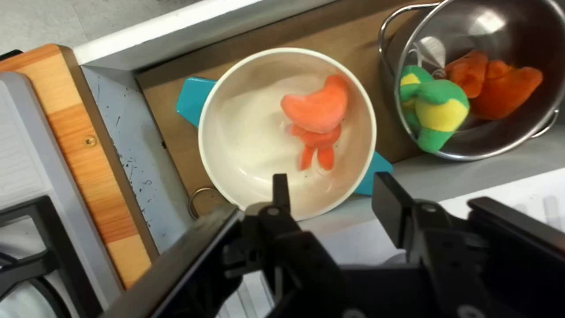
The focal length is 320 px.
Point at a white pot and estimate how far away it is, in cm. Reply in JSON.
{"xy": [246, 146], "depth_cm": 27.5}
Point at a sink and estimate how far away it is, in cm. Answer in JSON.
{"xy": [137, 146], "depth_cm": 24.4}
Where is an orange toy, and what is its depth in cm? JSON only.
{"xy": [503, 97], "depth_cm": 24.2}
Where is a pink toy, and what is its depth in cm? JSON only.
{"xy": [318, 110], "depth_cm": 23.5}
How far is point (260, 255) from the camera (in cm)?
11.3
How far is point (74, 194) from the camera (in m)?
0.202
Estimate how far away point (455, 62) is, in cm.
25.0
